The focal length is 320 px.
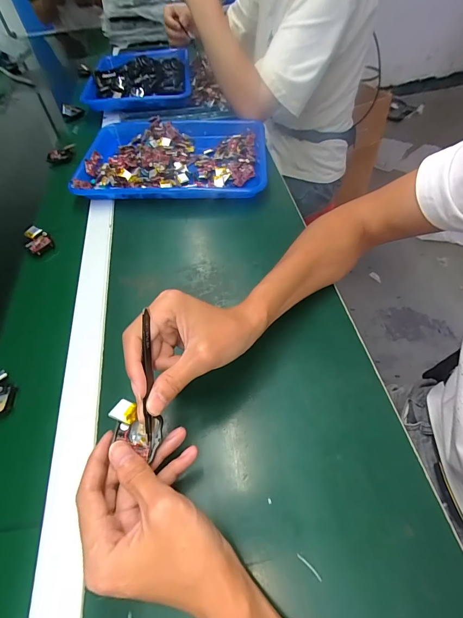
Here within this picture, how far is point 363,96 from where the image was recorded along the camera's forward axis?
1197 mm

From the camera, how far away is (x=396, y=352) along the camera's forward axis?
1.11 metres

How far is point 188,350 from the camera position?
272mm

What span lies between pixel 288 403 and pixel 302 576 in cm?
13.7

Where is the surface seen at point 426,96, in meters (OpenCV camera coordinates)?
(1.302, -1.418, 2.132)

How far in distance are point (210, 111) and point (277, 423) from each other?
0.71m

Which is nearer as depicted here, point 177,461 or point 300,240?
point 177,461

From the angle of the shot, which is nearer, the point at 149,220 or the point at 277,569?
the point at 277,569

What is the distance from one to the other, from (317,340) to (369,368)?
0.207 ft

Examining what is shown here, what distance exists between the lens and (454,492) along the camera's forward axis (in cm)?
38.5

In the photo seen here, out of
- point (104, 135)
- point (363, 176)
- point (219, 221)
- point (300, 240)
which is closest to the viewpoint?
point (300, 240)

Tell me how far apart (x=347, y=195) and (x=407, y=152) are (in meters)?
0.68

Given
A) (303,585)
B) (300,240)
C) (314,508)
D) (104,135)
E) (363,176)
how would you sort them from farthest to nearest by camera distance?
(363,176), (104,135), (300,240), (314,508), (303,585)

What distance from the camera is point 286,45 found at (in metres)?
0.61

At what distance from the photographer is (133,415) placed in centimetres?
26.6

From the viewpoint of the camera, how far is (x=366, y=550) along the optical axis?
256 millimetres

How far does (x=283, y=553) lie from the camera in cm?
25.8

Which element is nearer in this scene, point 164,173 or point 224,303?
point 224,303

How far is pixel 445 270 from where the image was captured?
4.140 ft

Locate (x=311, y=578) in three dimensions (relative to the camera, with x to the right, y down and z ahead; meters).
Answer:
(0.062, 0.209, 0.248)

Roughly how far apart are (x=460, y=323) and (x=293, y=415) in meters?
1.11

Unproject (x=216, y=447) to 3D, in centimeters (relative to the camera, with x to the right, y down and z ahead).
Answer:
(-1.5, 13.5, 31.1)

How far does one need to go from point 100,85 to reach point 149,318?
31.96 inches
